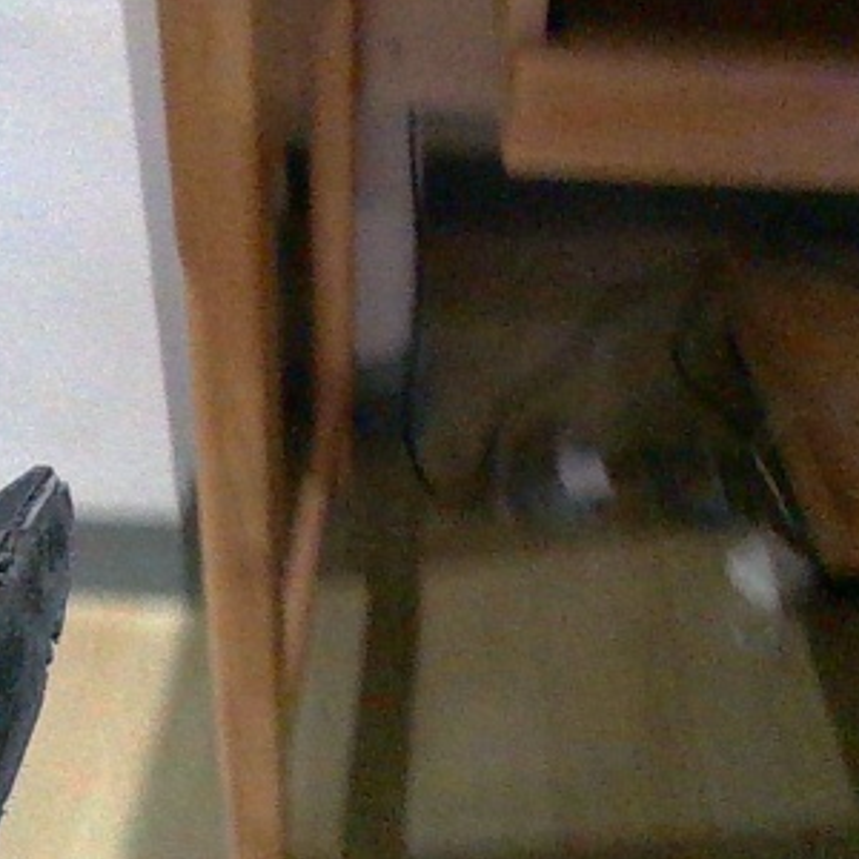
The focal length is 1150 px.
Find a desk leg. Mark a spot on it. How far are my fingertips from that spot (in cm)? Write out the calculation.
Where the fingertips would meet: pixel (522, 523), depth ~ 10.2 cm
Desk leg: pixel (224, 150), depth ~ 46.2 cm
Forward = object depth - fingertip depth = 46.2 - 10.2 = 36.0 cm
Right of the fingertips ~ -8.9 cm
Down from the fingertips ~ -7.5 cm
Distance = sqrt(forward**2 + right**2 + down**2) = sqrt(36.0**2 + (-8.9)**2 + (-7.5)**2) = 37.8 cm
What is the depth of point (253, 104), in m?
0.45
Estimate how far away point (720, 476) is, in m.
1.20
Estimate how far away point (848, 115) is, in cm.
42.2
